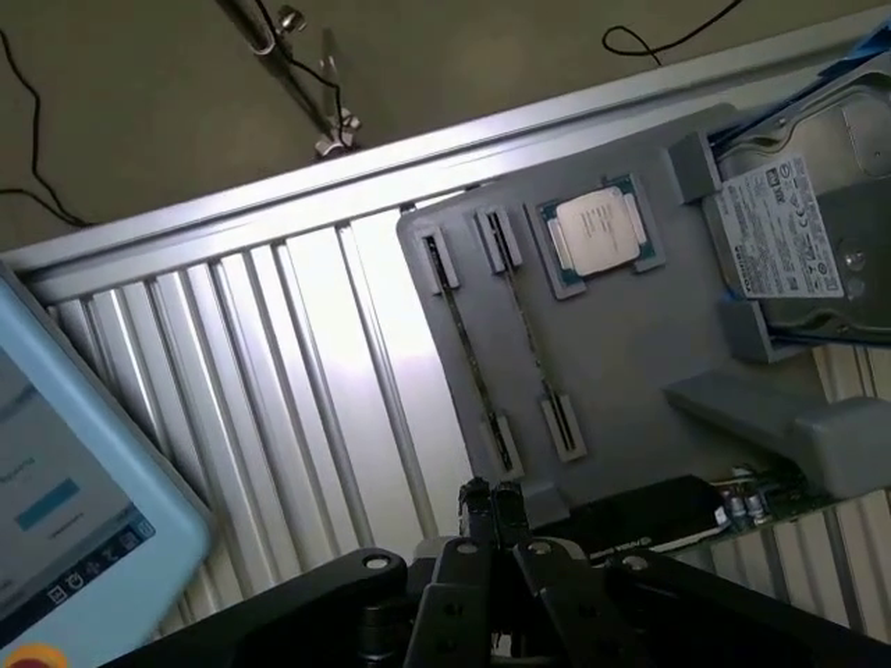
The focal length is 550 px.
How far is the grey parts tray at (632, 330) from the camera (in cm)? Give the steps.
Physical span ≈ 16.7 cm
Edge pixels: (447, 377), (724, 289)
Span in the image = √((724 − 447)² + (377 − 289)²) = 291 px
Distance from the camera = focal length × physical span / span in the image = 550 × 16.7 / 291 = 31.6 cm
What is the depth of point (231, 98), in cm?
114.2
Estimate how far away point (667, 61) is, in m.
1.15
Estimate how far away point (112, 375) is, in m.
0.33
